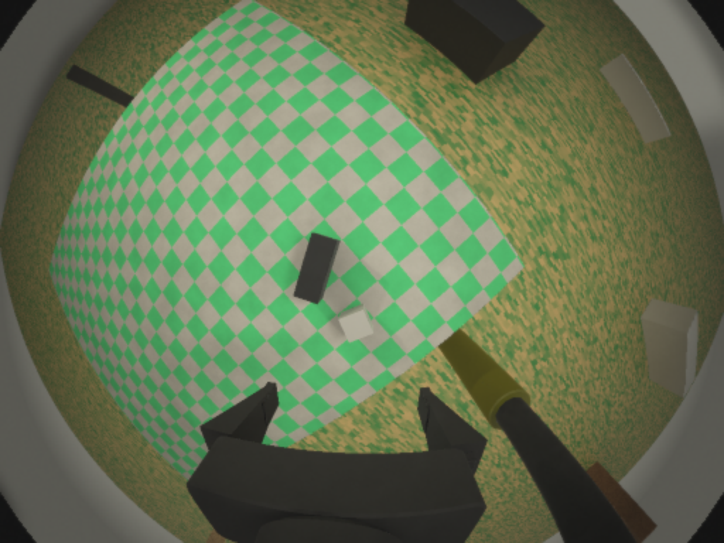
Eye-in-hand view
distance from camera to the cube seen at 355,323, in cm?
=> Roughly 34.3 centimetres from the viewpoint.
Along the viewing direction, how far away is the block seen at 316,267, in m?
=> The block seen at 316,267 sits about 0.326 metres away.
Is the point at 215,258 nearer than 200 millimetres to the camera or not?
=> Nope.
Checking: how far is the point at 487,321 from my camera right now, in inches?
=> Looks like 47.2 inches.
